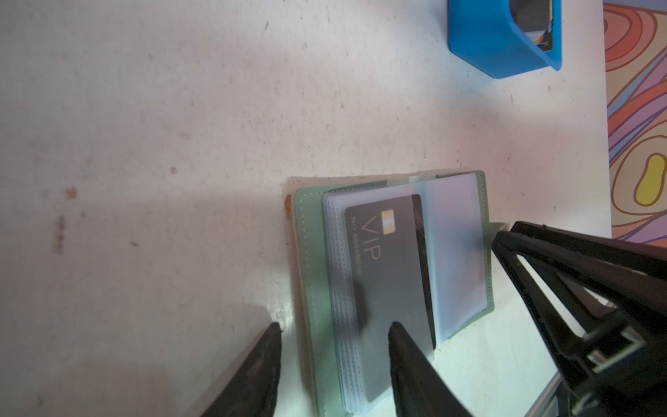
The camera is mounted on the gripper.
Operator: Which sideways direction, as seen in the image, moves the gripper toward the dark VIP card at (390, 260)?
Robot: right
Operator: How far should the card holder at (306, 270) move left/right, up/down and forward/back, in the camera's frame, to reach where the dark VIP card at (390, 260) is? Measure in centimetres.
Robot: 4.0 right, 0.1 up, 1.6 forward
